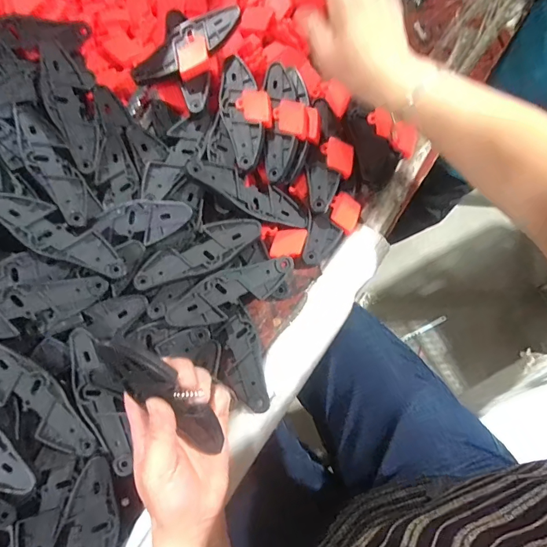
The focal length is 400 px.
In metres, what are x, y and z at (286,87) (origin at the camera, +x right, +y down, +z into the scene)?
(0.013, -0.189, 0.411)

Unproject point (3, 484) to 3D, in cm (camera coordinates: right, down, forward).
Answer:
(-20.9, 16.3, 29.4)

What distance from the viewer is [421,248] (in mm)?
1105

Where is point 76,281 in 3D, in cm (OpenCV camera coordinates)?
(-17.4, 0.7, 34.3)

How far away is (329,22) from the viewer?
1.145 ft

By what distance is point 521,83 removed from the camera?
55.7 centimetres

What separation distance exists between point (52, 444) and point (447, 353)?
100.1cm

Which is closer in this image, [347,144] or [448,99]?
[448,99]

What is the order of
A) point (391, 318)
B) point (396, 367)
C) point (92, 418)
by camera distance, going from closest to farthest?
point (92, 418) < point (396, 367) < point (391, 318)

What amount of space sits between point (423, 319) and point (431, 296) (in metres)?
0.07

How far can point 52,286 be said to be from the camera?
33.4 centimetres

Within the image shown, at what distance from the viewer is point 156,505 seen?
27.0 cm

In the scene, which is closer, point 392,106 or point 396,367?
point 392,106

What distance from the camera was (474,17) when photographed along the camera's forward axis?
488 mm

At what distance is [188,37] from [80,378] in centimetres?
34.8

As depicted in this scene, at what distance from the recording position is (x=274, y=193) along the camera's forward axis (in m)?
0.40

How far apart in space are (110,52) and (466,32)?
1.325 ft

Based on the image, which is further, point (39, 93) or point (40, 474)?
point (39, 93)

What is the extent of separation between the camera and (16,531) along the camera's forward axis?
30.4 cm

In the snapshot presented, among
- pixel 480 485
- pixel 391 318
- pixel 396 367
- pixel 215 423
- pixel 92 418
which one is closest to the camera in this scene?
pixel 480 485

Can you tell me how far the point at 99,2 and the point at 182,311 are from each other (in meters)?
0.36

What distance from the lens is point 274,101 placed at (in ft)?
1.34

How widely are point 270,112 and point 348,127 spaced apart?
0.09m
